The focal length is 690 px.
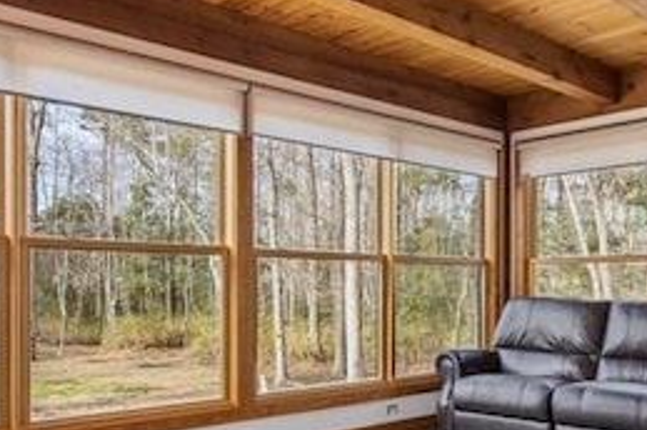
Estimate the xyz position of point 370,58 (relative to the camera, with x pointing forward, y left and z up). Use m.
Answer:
(4.89, -0.35, 1.06)

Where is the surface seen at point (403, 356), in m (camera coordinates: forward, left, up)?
(5.16, -0.62, -1.08)

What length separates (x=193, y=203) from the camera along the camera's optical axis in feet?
13.8

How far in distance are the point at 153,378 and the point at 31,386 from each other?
65 centimetres

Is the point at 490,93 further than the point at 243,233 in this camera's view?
Yes

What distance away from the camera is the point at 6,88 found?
3431 mm

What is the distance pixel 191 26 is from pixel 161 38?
21 cm

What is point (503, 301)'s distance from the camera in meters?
5.70

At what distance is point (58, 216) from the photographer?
3.68 m

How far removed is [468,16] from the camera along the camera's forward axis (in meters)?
4.01

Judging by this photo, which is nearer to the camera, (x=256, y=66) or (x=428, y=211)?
(x=256, y=66)

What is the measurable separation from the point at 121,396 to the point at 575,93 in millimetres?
3588

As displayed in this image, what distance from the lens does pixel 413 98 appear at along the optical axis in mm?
5133

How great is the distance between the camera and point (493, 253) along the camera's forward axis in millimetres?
5749

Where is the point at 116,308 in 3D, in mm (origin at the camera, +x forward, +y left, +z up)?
(3822, 1095, -519)

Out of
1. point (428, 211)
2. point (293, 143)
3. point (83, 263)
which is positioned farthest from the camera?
point (428, 211)

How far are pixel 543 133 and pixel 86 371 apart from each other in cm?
385

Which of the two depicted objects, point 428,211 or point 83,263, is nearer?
point 83,263

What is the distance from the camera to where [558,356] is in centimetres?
473

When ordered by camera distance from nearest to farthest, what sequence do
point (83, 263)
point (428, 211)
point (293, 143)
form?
1. point (83, 263)
2. point (293, 143)
3. point (428, 211)

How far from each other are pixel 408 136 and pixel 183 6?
1.83m

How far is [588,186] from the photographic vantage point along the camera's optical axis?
5390 millimetres

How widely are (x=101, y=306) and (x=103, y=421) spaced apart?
0.60 meters
